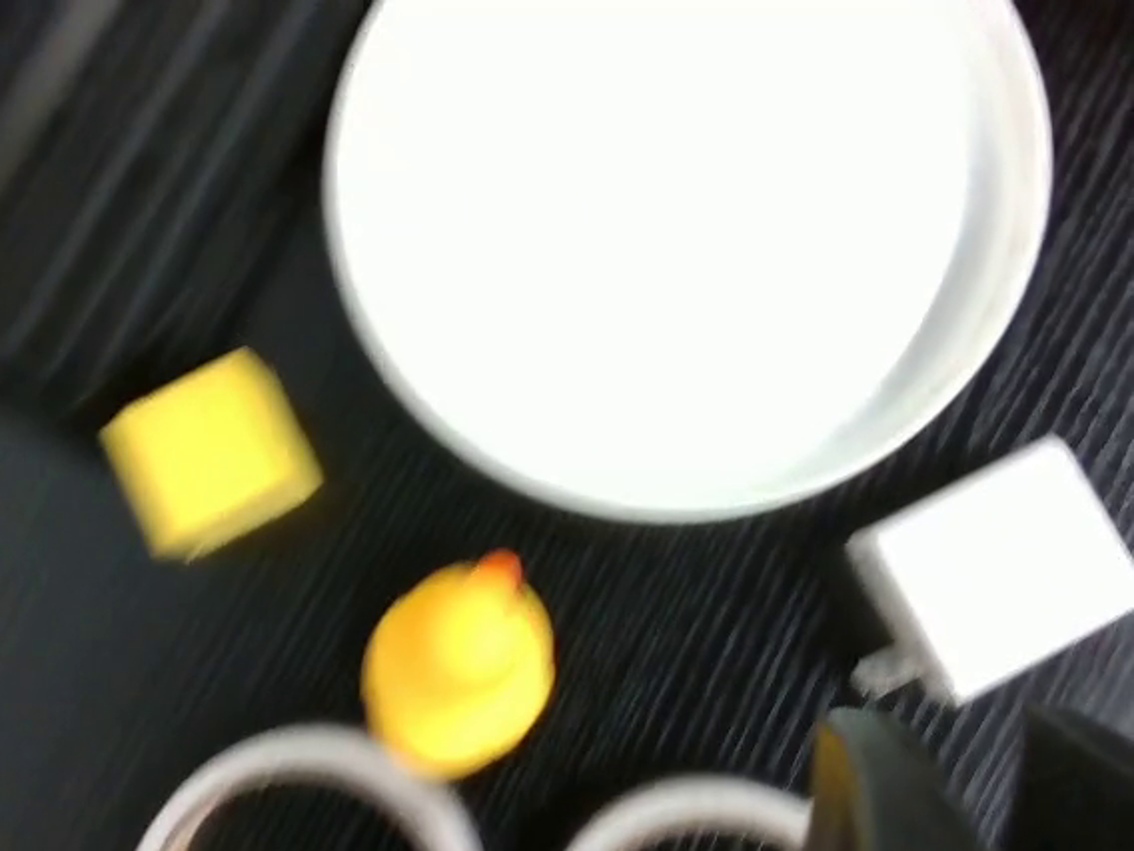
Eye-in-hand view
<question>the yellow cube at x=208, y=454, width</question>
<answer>around 5.4 cm</answer>
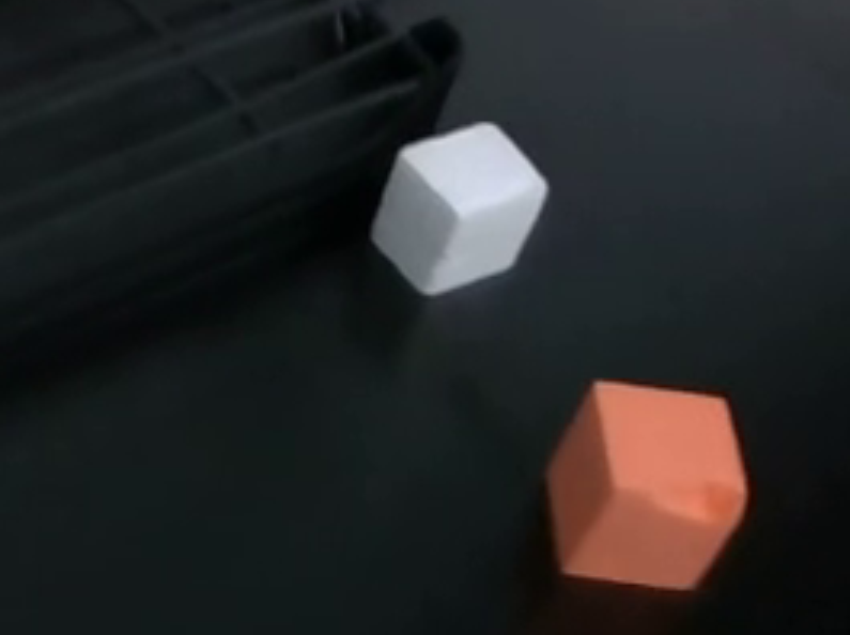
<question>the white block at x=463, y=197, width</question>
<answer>around 4.7 cm</answer>
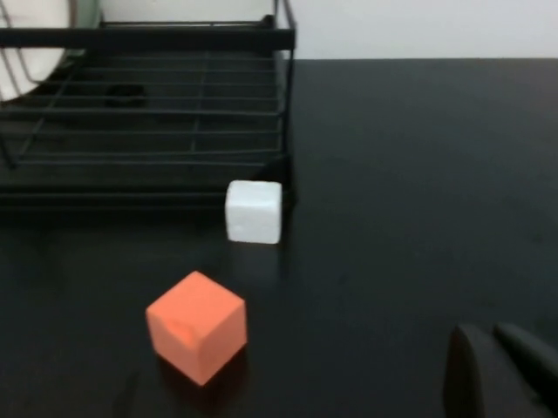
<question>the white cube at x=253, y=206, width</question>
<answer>around 3.8 cm</answer>
